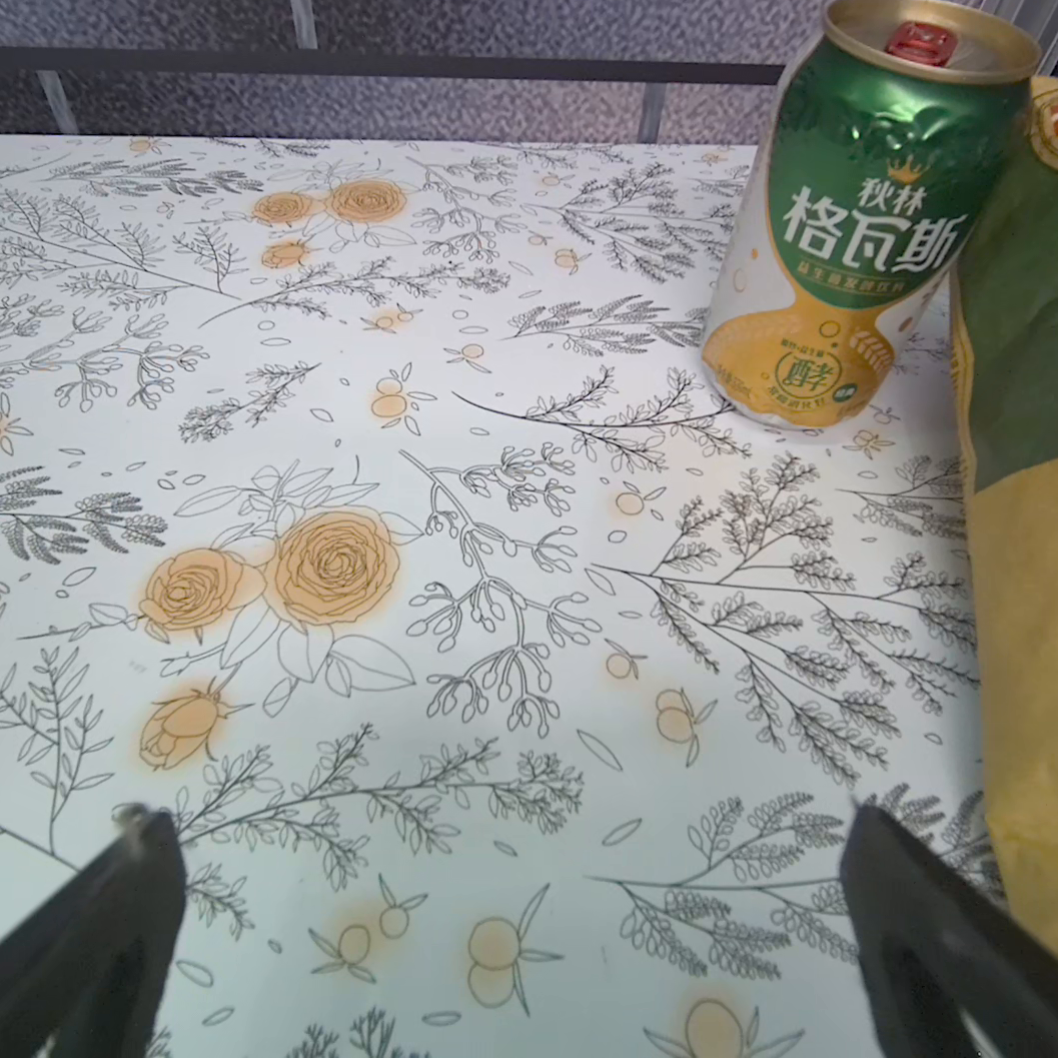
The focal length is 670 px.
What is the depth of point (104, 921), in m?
0.078
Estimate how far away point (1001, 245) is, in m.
0.195
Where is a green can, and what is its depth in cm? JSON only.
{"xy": [905, 96], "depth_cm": 17.2}
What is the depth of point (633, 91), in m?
0.419
